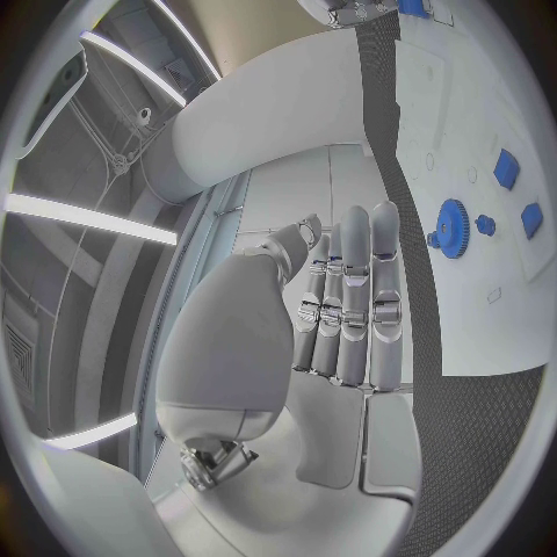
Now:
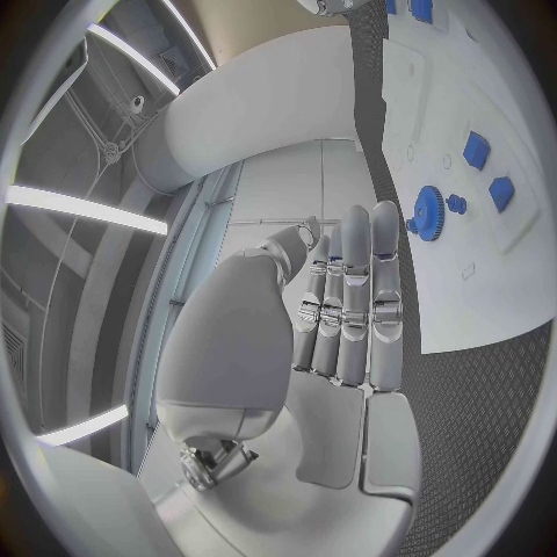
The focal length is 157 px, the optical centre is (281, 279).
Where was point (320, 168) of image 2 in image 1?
[329, 175]
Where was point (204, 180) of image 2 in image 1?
[213, 190]
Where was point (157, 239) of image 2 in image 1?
[166, 249]
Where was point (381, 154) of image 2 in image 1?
[395, 161]
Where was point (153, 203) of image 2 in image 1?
[163, 214]
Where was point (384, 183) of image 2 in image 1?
[399, 192]
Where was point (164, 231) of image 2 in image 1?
[173, 241]
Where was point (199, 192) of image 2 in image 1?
[207, 201]
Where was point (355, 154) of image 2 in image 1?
[365, 160]
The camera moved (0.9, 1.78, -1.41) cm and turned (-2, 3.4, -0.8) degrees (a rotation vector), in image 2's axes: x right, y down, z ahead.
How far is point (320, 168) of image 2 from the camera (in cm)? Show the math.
In image 1: (329, 175)
Lens distortion: too large to triangulate
Depth ≈ 130.6 cm
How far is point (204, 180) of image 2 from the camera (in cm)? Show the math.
In image 1: (213, 190)
Lens distortion: too large to triangulate
Depth ≈ 181.3 cm
